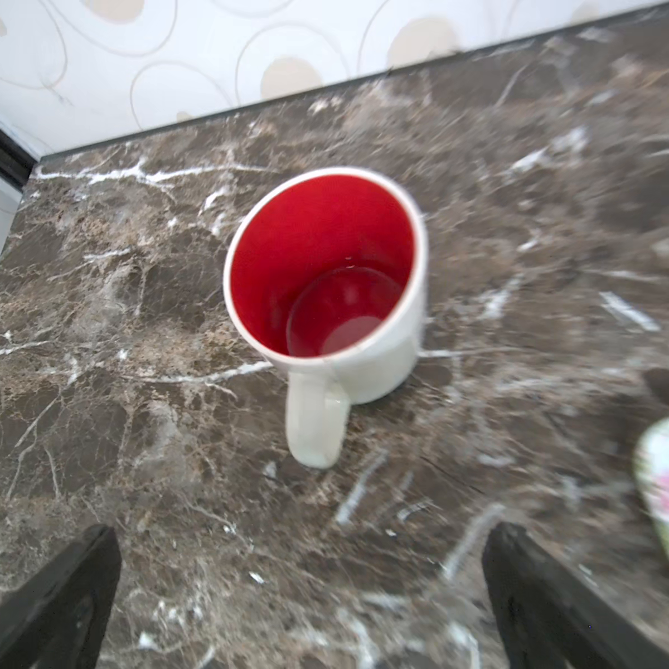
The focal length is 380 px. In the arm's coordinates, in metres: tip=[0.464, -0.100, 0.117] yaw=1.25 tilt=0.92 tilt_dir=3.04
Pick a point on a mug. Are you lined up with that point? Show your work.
Mug: pixel (324, 272)
Spot straight below the gripper: (357, 529)
Error right in the image ≈ -0.007 m
Error up in the image ≈ 0.127 m
Image right, in the arm's axes = (cos(yaw), sin(yaw)) = (cos(1.25), sin(1.25)) = (0.315, 0.949)
Image up, in the arm's axes = (-sin(yaw), cos(yaw)) = (-0.949, 0.315)
Move = error right · image right + error up · image up = -0.007 · (0.315, 0.949) + 0.127 · (-0.949, 0.315) = (-0.123, 0.033) m
New position = tip + move = (0.464, -0.100) + (-0.123, 0.033) = (0.341, -0.067) m
Distance to move = √((-0.123)² + 0.033²) = 0.127 m
Lined up (within 0.02 m)? 0.127 ≥ 0.02, so no
